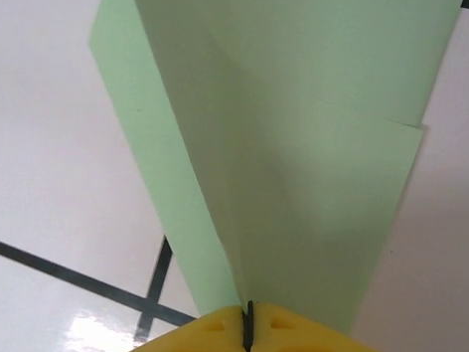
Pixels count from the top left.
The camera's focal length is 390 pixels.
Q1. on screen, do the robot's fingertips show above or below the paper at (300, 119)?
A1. Below.

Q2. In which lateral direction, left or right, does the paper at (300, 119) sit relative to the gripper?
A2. Right.

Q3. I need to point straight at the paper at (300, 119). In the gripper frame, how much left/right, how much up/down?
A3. Right by 14 millimetres / up by 41 millimetres.

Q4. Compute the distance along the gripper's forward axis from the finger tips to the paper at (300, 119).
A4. About 32 millimetres.

